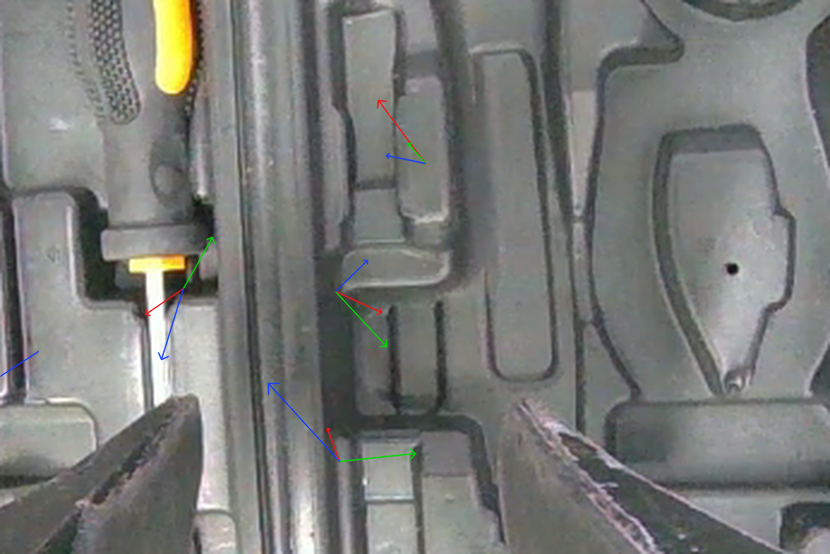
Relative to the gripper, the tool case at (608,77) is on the right.
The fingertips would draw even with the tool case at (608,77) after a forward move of 96 mm.
